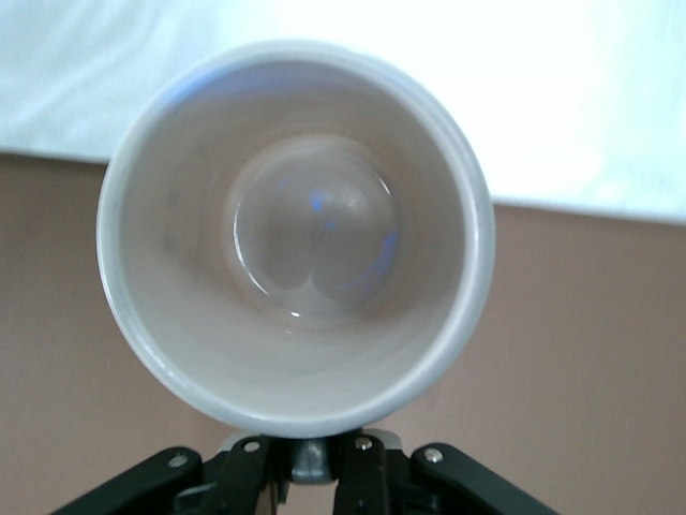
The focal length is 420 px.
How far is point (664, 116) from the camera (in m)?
0.20
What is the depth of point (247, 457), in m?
0.11
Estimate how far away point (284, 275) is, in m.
0.18
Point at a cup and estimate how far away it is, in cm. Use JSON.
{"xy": [296, 233], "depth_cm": 17.5}
